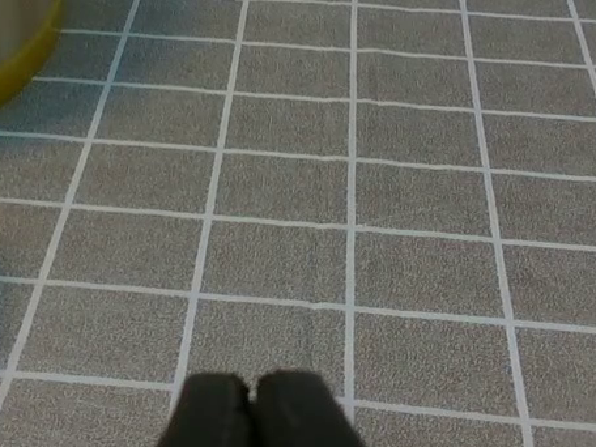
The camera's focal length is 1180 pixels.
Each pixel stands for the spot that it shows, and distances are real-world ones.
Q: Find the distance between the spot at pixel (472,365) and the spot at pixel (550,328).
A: 1.2 in
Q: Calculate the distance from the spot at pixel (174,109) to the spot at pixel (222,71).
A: 1.3 in
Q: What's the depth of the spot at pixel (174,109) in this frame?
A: 17.0 in
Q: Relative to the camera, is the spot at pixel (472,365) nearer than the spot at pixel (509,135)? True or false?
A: true
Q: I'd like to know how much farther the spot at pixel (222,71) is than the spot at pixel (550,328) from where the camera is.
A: 3.9 in
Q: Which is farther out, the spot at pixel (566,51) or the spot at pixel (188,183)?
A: the spot at pixel (566,51)
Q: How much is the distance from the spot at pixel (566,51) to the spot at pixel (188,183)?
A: 7.1 in
